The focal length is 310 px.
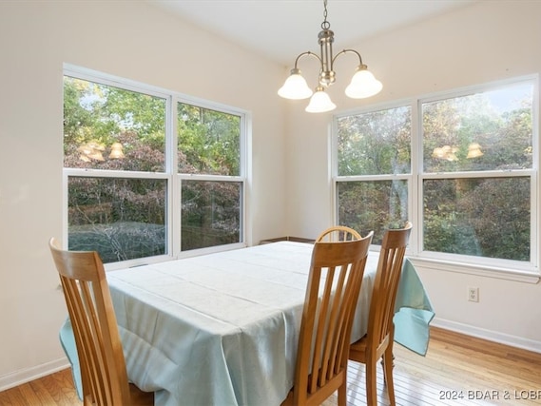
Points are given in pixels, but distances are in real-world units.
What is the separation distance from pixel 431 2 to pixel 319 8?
0.88 meters

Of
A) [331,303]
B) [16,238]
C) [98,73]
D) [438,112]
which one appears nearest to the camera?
[331,303]

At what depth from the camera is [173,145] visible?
271 cm

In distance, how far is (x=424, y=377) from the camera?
1.95 meters

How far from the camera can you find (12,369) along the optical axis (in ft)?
6.18

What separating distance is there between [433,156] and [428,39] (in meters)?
1.02

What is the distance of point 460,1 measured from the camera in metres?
2.47

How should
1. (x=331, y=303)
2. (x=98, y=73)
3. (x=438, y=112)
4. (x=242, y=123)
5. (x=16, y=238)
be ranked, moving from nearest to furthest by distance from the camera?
1. (x=331, y=303)
2. (x=16, y=238)
3. (x=98, y=73)
4. (x=438, y=112)
5. (x=242, y=123)

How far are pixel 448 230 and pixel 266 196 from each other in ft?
5.97

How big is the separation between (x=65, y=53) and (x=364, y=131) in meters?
2.60

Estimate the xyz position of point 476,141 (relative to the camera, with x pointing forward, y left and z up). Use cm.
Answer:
(256, -169, 51)

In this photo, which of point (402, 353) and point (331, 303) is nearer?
point (331, 303)

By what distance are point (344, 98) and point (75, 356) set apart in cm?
303

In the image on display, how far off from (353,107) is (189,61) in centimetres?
165

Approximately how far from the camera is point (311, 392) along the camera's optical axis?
111 cm

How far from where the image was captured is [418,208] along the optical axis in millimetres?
2822

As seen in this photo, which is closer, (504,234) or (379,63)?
(504,234)

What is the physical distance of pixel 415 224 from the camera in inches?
112

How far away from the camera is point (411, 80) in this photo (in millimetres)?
2825

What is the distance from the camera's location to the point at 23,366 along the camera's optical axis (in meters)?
1.92

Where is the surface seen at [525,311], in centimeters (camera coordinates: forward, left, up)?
(231, -188, -80)

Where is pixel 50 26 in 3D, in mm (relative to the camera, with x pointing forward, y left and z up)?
(2016, 1418, 1142)

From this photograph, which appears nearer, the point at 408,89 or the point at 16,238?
the point at 16,238
